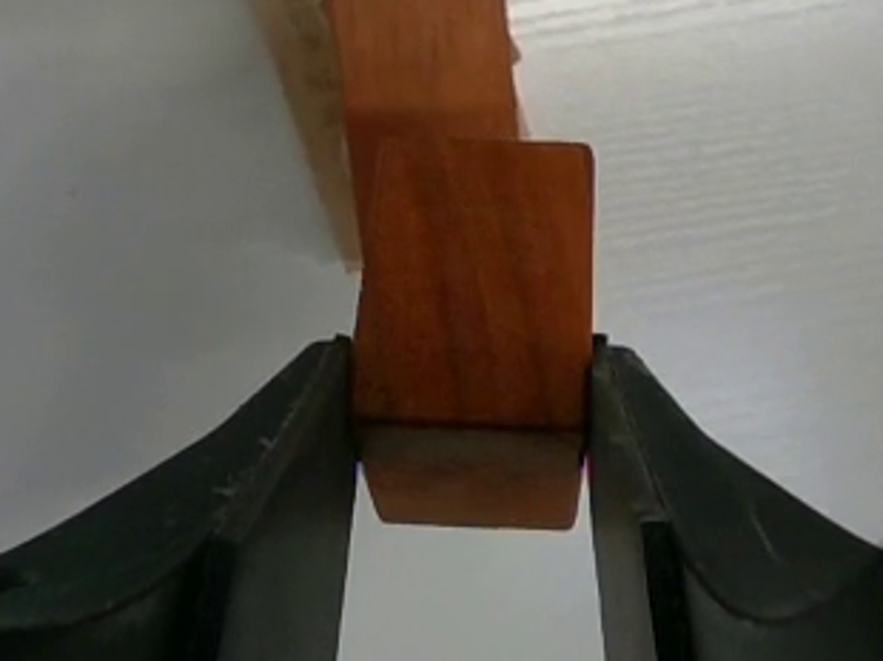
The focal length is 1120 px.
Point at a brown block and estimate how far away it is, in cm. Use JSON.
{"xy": [474, 300], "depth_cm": 13.6}
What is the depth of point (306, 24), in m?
0.242
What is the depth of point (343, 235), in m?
0.260
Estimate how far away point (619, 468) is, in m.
0.102
